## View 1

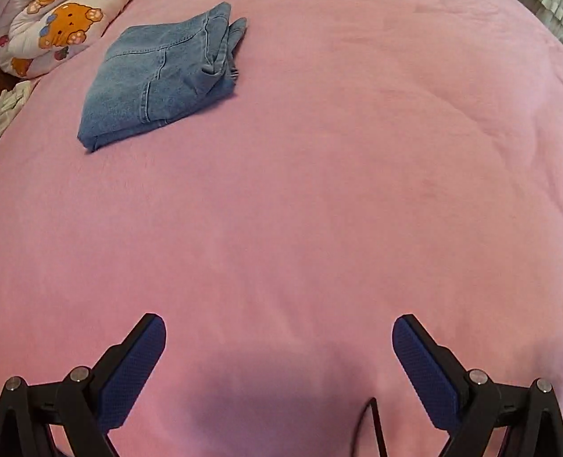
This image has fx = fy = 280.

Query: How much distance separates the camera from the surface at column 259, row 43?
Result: 35.8 cm
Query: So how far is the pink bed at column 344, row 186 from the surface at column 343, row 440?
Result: 22.4 cm
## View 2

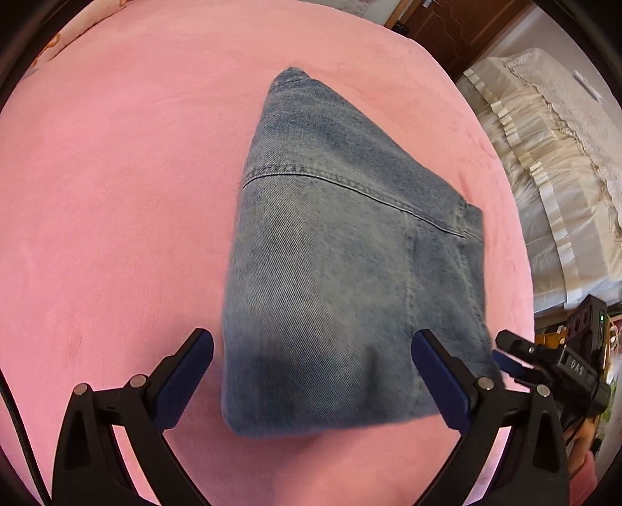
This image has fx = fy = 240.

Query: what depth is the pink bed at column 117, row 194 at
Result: 15.9 cm
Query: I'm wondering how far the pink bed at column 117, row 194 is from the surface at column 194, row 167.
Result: 8.0 cm
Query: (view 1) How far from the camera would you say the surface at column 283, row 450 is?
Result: 17.6 cm
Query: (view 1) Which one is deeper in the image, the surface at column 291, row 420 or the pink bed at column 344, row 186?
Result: The pink bed at column 344, row 186
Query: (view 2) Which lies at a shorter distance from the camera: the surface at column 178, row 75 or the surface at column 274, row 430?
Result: The surface at column 274, row 430
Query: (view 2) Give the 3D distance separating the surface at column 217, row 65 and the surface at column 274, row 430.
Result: 44.6 cm
